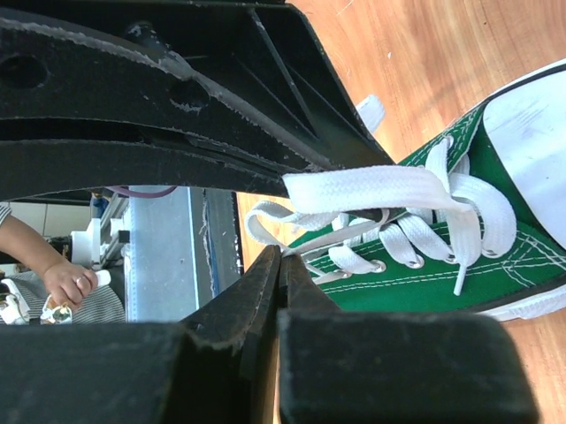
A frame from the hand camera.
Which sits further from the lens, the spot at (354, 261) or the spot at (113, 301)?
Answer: The spot at (113, 301)
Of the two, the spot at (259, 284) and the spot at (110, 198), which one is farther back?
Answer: The spot at (110, 198)
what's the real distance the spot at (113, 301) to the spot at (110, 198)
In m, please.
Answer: ~0.255 meters
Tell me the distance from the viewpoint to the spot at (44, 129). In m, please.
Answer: ~0.088 meters
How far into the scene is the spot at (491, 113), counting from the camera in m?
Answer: ~0.148 meters
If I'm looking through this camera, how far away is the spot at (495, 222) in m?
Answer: ~0.140 meters
